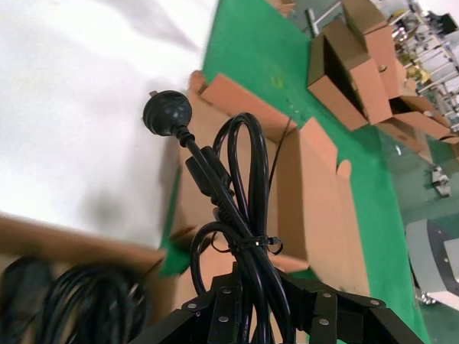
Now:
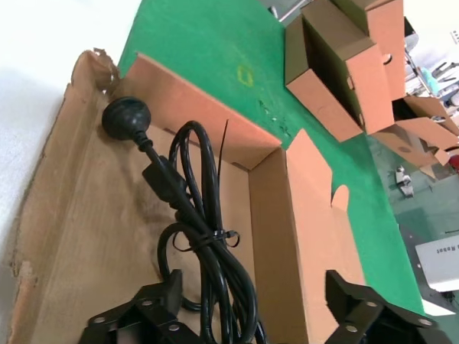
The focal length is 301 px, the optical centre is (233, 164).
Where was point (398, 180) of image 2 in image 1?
[434, 179]
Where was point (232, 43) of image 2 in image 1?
[268, 58]
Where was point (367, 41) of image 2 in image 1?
[366, 56]
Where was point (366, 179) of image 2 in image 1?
[372, 160]
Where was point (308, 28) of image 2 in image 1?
[327, 43]
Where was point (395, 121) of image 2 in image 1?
[393, 115]
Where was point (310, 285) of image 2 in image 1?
[309, 205]
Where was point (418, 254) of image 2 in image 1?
[446, 249]
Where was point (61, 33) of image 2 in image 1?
[173, 60]
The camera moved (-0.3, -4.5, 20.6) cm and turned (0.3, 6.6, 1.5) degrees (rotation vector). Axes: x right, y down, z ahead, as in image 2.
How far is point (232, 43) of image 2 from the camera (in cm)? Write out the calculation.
In image 1: (268, 58)
Lens distortion: small
Corrected for the turn = (268, 58) rotated by (-0.3, -6.6, -1.5) degrees = (230, 60)
Parallax in y = 60 - 43 = 17 px
Pixels from centre = 60 - 164 = -104 px
Depth = (focal length × move down - pixels from centre × move ahead) / parallax = (301 × (-4.5) - (-104) × 20.6) / 17 = (-1354.5 - (-2142.4)) / 17 = 787.9 / 17 = 46.3 cm
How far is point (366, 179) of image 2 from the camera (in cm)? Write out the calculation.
In image 1: (372, 160)
Lens distortion: small
Corrected for the turn = (372, 160) rotated by (-0.3, -6.6, -1.5) degrees = (332, 159)
Parallax in x = 332 - 366 = -34 px
Pixels from centre = 332 - 233 = 99 px
Depth = (focal length × move right - pixels from centre × move ahead) / parallax = (301 × (-0.3) - 99 × 20.6) / (-34) = (-90.3 - 2039.4) / (-34) = -2129.7 / (-34) = 62.6 cm
